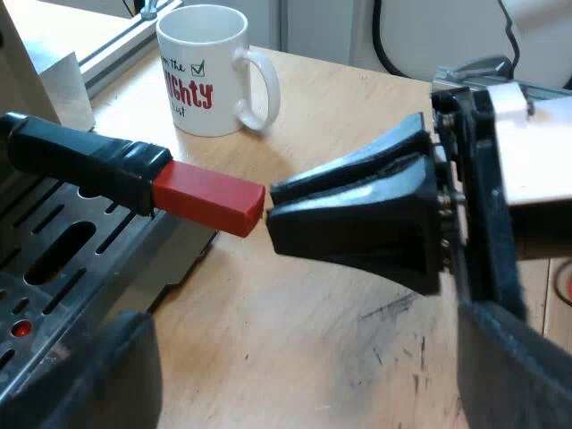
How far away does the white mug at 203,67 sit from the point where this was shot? 470 millimetres
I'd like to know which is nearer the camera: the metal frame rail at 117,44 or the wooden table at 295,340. the wooden table
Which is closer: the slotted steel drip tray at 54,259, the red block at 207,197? the red block
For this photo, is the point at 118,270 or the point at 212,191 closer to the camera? the point at 212,191
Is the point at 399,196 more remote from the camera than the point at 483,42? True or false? false
